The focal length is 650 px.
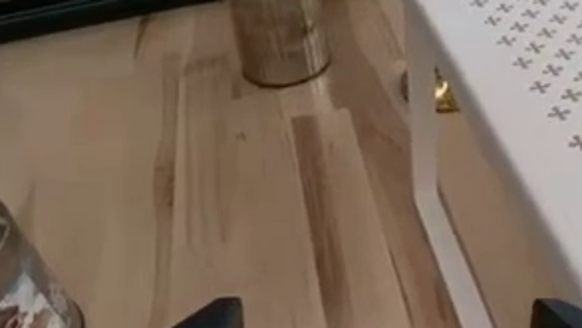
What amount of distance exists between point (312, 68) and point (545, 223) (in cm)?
37.1

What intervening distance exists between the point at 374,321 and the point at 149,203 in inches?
7.34

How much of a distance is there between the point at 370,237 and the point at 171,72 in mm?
272

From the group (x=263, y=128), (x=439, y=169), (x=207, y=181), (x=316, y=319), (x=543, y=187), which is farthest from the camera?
(x=263, y=128)

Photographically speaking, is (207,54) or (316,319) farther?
(207,54)

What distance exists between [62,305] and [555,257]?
0.277 m

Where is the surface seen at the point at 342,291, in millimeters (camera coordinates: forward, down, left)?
(362, 73, -30)

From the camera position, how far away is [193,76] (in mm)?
566

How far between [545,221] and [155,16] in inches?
21.76

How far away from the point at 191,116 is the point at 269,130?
72mm

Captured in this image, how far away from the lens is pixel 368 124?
47.4 cm

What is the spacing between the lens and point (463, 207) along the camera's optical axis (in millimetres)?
394

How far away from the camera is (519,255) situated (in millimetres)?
358

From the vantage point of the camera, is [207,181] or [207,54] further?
[207,54]

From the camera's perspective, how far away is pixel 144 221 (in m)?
0.439

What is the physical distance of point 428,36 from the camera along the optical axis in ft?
0.881

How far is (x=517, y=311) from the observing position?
0.331 metres

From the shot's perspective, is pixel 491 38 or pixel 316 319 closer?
pixel 491 38

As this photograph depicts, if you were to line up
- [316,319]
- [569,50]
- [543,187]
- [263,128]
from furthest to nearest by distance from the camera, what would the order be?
[263,128], [316,319], [569,50], [543,187]

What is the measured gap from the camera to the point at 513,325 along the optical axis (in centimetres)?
32.4

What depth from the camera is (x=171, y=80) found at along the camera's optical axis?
567 mm

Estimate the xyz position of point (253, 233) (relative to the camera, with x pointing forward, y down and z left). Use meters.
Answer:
(0.410, 0.044, 0.023)

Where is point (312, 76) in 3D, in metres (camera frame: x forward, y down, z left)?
(0.533, -0.071, -0.019)
